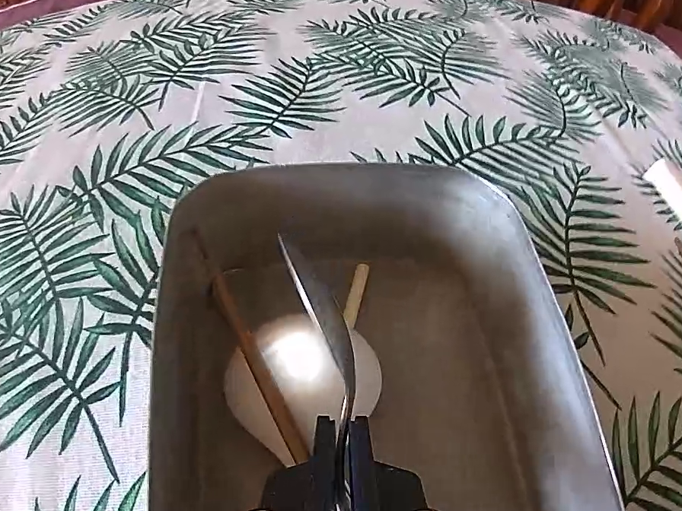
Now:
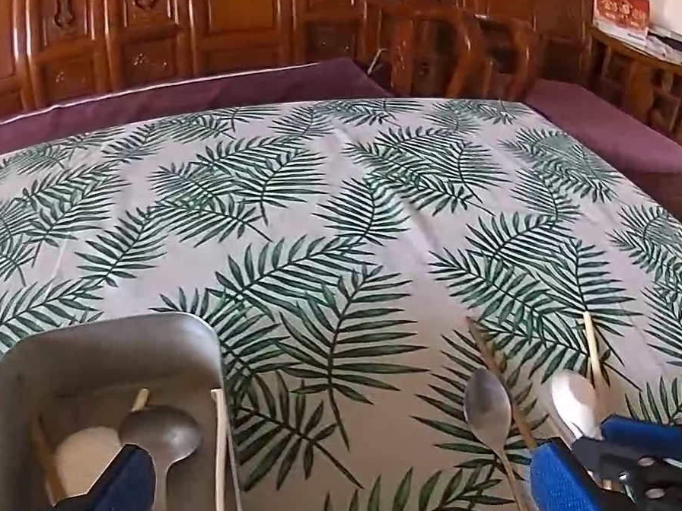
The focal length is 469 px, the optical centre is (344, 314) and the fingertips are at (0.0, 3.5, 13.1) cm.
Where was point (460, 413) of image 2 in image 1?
out of view
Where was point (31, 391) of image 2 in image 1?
[211, 254]
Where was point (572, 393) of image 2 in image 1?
out of view
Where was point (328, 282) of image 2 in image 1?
[544, 172]
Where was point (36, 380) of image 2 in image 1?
[217, 238]
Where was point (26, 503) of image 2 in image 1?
[200, 425]
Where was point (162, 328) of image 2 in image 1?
[413, 182]
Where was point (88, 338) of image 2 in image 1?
[304, 185]
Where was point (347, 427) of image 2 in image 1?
[598, 338]
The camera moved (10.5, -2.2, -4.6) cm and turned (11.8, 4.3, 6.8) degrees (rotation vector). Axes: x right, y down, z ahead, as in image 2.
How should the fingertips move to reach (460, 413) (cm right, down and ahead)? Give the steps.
Match in image 1: out of view, so can't triangulate
Estimated depth ~ 25.4 cm
Right of the camera ~ 6.5 cm
Down from the camera ~ 5.6 cm
Offset = (right, down, depth) - fingertips = (6.5, 5.6, 25.4) - (0.0, 3.5, 13.1) = (6.5, 2.1, 12.3) cm
Between the fingers? no
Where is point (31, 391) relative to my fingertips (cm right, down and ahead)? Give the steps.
Match in image 1: (211, 254)
Lens distortion: too large to triangulate
Estimated depth ~ 20.6 cm
Right of the camera ~ -16.6 cm
Down from the camera ~ 4.1 cm
Offset = (right, down, depth) - fingertips = (-16.6, 4.1, 20.6) - (0.0, 3.5, 13.1) = (-16.6, 0.6, 7.5) cm
Between the fingers? no
